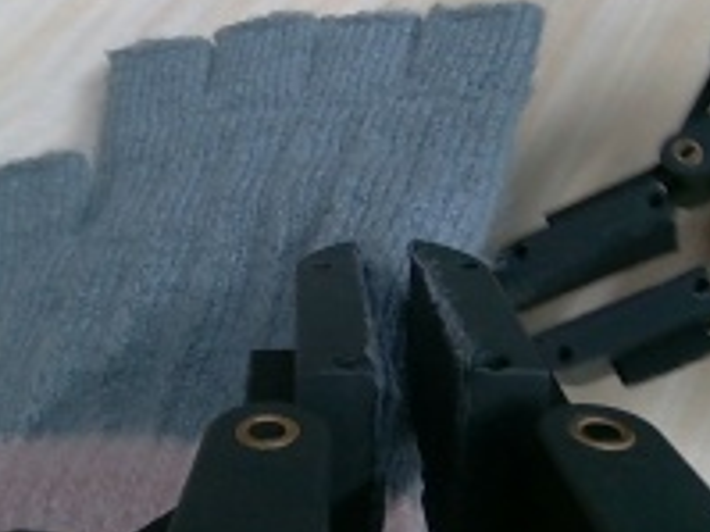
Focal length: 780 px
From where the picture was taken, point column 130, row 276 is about 152 mm away.
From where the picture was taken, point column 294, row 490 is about 64 mm away.
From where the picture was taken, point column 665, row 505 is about 62 mm away.
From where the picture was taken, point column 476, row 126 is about 137 mm away.
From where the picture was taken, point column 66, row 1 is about 192 mm away.
